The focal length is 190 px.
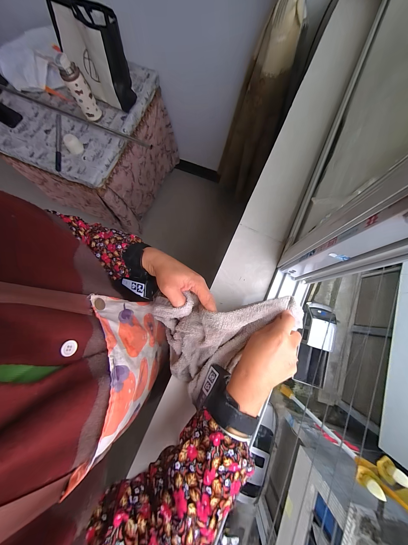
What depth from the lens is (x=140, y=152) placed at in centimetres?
109.9

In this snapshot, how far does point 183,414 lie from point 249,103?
1.164 metres

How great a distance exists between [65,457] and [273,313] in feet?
1.035

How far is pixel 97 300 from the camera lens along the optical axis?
242 millimetres

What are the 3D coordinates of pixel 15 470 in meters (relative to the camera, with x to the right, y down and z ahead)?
(-0.134, 0.141, 0.138)

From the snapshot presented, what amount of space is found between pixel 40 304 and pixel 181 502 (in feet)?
0.818

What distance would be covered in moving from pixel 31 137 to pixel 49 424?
1.257 metres

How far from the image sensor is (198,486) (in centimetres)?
22.0

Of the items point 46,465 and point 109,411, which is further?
point 109,411

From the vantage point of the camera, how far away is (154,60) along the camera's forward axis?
90.7 centimetres

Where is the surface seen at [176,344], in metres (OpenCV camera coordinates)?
(-0.047, 0.124, 0.331)

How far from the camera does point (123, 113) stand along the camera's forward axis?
3.084ft

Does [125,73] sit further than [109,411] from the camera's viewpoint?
Yes

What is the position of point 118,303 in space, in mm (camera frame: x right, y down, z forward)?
(-122, 44, 275)

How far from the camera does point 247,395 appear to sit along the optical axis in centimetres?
26.1

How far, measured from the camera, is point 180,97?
1.030 metres

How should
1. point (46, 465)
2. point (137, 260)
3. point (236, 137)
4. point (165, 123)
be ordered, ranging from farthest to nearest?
point (165, 123) → point (236, 137) → point (137, 260) → point (46, 465)

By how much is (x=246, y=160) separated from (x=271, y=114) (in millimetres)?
296

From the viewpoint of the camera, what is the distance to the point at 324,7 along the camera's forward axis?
0.600 m

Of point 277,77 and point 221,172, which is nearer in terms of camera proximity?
point 277,77

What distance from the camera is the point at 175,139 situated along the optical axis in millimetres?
1393

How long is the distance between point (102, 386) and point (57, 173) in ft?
3.554

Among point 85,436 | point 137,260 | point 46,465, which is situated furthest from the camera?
point 137,260
